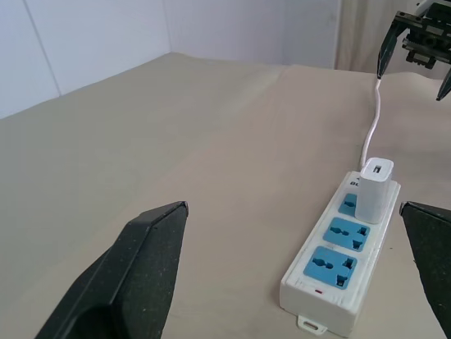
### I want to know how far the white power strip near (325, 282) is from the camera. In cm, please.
The camera is 23.7 cm from the white power strip near (325, 282).

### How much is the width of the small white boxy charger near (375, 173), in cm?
Roughly 2.4 cm.

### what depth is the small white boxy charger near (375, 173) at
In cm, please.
The small white boxy charger near (375, 173) sits about 27.2 cm away.

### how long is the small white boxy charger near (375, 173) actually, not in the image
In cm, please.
5.8 cm, roughly.

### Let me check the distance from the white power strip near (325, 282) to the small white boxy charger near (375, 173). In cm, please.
Estimated: 10.2 cm.

